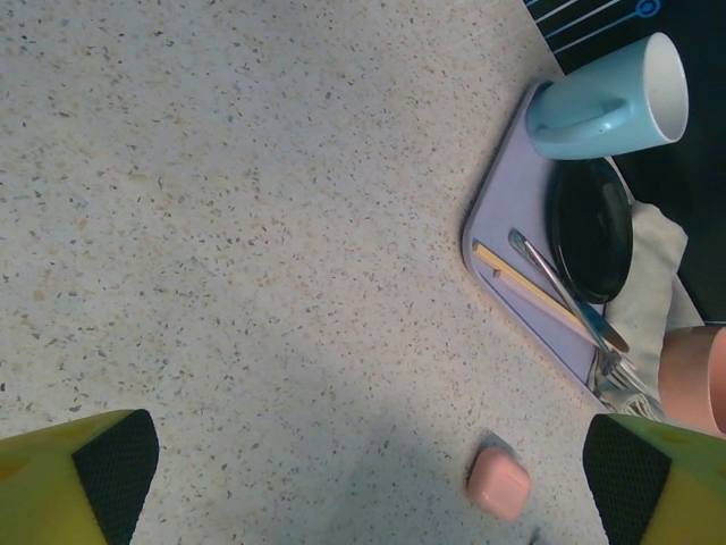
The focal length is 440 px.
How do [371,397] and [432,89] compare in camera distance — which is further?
[432,89]

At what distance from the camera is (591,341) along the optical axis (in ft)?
1.434

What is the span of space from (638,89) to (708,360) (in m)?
0.307

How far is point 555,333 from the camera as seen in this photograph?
41.5 centimetres

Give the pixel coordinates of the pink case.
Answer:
[499,483]

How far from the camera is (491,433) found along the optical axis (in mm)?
363

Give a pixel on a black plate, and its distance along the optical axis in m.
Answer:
[590,227], 0.440 m

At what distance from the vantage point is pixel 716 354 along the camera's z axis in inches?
20.06

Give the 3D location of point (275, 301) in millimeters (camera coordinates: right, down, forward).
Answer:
(-51, 17, 256)

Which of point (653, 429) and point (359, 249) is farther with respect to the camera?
point (359, 249)

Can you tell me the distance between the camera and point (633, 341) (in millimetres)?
478

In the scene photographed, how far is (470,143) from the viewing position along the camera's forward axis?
36.1 centimetres

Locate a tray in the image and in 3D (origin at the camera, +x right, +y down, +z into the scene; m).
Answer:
(499, 227), at (0.115, -0.037, 0.371)

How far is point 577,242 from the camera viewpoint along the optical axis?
16.75 inches

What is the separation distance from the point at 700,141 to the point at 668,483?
1.687 ft

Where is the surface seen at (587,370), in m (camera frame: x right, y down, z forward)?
(0.229, 0.101, 0.448)

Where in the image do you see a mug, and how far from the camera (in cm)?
[607,97], 33.1 cm

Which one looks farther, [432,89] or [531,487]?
[531,487]

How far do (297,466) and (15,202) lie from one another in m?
0.196

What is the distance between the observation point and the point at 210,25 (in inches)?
9.42

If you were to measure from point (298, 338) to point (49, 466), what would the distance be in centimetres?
19.7
